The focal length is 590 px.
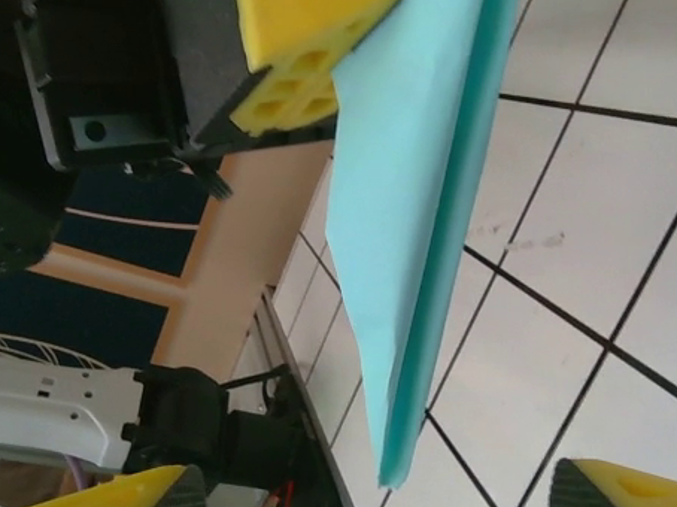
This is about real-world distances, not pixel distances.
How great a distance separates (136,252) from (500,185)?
51.8 cm

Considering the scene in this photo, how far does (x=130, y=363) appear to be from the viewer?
795mm

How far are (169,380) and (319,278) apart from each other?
202mm

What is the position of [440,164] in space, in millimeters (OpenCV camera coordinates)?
(22, -19, 125)

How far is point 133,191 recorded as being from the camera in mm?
719

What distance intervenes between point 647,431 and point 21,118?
0.959 feet

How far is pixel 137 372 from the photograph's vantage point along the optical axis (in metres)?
0.470

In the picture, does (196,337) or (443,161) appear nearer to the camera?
(443,161)

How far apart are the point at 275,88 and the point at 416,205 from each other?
0.050 metres

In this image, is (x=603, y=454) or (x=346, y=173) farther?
(x=603, y=454)

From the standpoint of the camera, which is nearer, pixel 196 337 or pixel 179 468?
pixel 179 468

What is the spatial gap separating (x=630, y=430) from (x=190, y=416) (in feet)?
1.091

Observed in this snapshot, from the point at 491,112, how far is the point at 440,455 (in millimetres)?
258

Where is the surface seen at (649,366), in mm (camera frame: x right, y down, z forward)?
(125, 45, 229)

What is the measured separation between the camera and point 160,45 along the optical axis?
17.2 centimetres

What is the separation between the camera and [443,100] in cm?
12.2

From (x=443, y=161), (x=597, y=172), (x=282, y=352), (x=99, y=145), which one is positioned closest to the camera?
(x=443, y=161)

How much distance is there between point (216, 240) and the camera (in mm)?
760

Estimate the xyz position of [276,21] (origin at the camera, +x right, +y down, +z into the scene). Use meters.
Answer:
(-0.013, -0.050, 0.130)

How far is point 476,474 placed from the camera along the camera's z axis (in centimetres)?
30.4

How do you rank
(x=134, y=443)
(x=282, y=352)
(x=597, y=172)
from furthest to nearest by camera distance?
1. (x=282, y=352)
2. (x=134, y=443)
3. (x=597, y=172)

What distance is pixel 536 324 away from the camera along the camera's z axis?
0.298 m

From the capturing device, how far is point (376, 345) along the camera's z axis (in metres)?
0.137
